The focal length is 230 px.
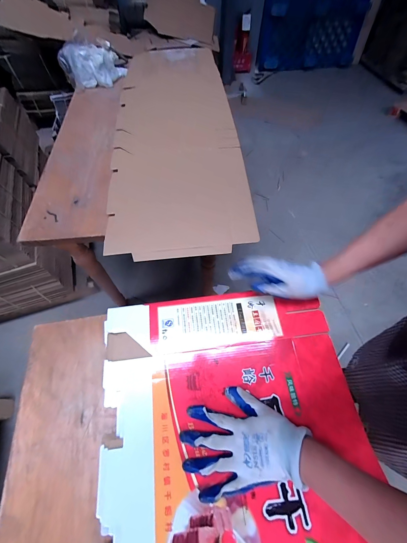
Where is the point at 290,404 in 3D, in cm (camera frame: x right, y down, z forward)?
(15.0, 22.9, 40.2)

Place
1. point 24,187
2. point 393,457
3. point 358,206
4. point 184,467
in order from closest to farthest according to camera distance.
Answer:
point 184,467
point 393,457
point 24,187
point 358,206

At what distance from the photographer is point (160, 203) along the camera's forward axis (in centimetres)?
70.8

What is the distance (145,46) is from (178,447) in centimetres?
262.5

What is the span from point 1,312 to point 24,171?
2.417 feet

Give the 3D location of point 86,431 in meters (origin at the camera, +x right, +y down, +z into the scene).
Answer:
(-0.209, 0.288, 0.420)

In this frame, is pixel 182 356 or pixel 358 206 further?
pixel 358 206

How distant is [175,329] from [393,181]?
2398mm

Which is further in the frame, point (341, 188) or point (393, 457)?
point (341, 188)

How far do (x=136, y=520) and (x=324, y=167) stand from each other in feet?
7.93

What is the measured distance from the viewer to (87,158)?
2.641 ft

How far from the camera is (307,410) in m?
0.40

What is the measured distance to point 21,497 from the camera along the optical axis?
37.2 centimetres

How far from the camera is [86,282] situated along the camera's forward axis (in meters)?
1.31

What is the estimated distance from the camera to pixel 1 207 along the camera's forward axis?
93.5cm

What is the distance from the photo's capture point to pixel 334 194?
6.152 feet

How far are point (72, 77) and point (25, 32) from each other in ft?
2.99

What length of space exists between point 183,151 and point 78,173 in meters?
0.35

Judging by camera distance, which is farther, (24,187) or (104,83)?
(24,187)

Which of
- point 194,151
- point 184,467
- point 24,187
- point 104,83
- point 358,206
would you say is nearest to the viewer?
point 184,467

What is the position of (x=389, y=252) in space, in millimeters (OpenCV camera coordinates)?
(308, -32, 388)

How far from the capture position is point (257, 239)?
2.029ft

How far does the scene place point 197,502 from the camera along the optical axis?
0.34m
